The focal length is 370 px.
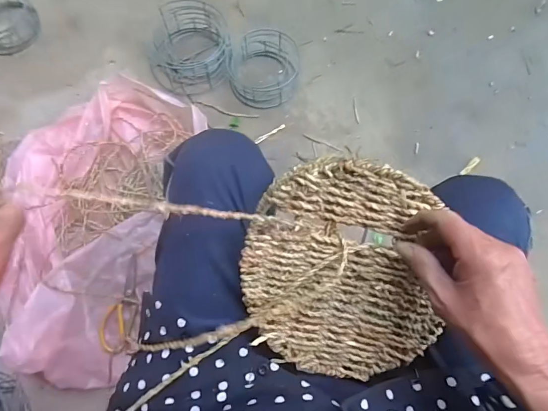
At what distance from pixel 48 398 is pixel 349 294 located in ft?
2.262

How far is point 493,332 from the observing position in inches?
10.71

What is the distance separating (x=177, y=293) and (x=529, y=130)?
95.3 cm

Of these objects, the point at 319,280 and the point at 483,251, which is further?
the point at 319,280

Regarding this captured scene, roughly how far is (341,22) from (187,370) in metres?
1.031

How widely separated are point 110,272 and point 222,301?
0.502m

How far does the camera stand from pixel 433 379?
373mm

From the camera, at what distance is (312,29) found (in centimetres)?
106.2

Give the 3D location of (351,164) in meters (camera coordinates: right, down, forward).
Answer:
(0.071, -0.038, 0.349)

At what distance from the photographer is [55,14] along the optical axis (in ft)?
3.245

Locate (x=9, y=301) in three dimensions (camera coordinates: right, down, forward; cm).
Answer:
(-56.1, 20.4, 75.4)

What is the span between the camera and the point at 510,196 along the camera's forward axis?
0.435 meters

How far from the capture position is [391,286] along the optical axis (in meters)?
0.366

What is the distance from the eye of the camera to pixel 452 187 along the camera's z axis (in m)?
0.490

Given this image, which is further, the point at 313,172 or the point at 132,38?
the point at 132,38

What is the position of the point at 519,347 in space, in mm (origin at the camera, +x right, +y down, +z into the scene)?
(168, 98, 265)

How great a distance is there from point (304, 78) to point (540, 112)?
1.893 ft

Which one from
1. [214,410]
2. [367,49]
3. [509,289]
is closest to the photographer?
[509,289]

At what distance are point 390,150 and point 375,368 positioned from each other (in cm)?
64.1

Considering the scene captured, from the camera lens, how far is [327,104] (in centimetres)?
95.6

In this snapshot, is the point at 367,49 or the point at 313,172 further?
the point at 367,49

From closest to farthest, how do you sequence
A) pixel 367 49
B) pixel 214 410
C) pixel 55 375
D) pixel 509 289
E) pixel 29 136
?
pixel 509 289 < pixel 214 410 < pixel 55 375 < pixel 29 136 < pixel 367 49

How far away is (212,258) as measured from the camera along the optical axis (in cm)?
37.4
